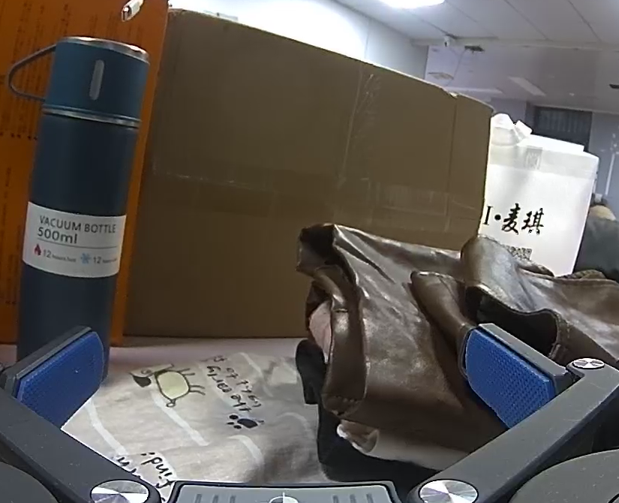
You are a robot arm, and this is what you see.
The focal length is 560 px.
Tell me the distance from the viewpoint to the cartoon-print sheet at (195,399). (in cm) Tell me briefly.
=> Approximately 35.5 centimeters.
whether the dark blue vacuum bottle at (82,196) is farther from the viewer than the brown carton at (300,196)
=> no
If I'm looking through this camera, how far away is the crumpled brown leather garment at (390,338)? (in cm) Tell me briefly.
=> Looks like 26.9 centimeters.
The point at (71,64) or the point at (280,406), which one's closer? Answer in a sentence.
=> The closer one is the point at (71,64).
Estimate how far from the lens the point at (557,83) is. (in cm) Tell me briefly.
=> Around 473.2 centimeters.
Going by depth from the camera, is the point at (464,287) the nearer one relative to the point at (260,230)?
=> yes
